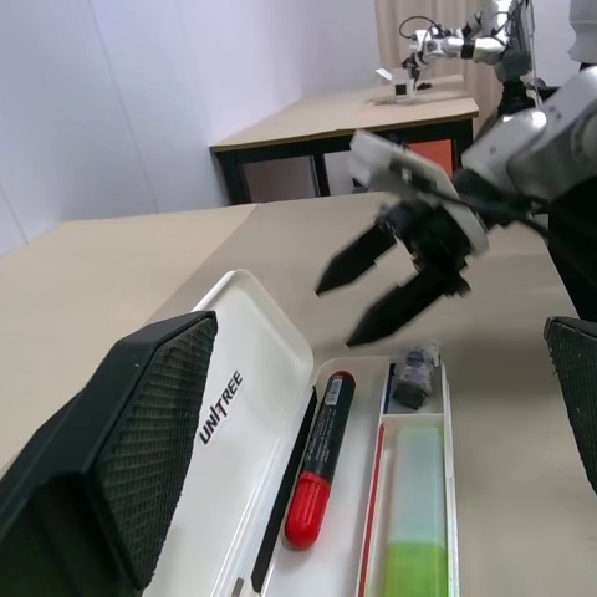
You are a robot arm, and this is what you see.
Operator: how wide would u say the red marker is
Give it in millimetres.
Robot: About 16 millimeters
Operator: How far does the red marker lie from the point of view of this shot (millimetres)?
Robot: About 255 millimeters
